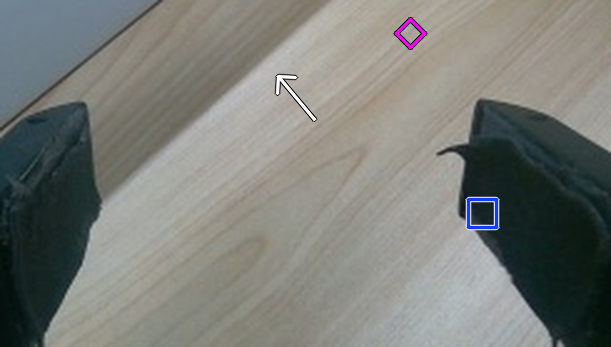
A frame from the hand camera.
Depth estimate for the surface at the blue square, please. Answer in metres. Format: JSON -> {"estimate_m": 0.106}
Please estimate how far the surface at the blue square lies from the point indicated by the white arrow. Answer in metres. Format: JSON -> {"estimate_m": 0.114}
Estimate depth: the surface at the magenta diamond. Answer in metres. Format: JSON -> {"estimate_m": 0.214}
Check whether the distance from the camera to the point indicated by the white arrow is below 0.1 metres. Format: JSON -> {"estimate": false}
